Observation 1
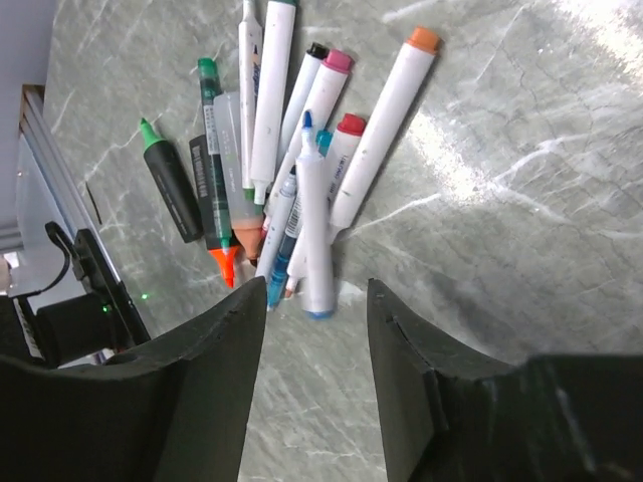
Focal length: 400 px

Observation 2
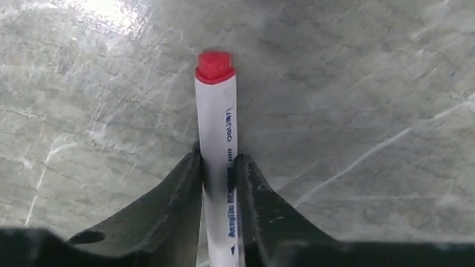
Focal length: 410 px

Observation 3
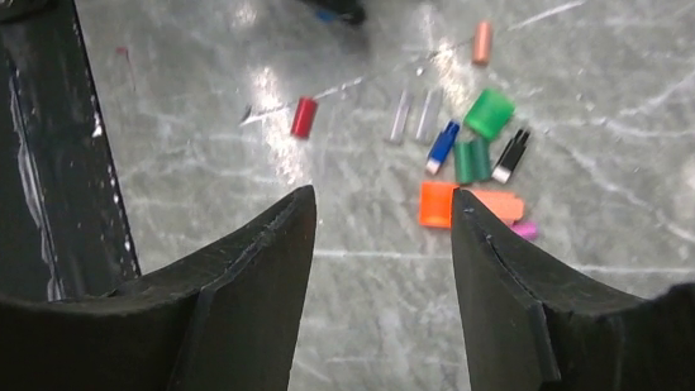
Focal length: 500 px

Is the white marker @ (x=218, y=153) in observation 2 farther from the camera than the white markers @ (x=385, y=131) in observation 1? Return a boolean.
false
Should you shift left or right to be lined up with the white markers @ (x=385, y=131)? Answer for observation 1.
right
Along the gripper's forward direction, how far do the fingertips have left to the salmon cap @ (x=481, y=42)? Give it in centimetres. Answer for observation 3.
21.4
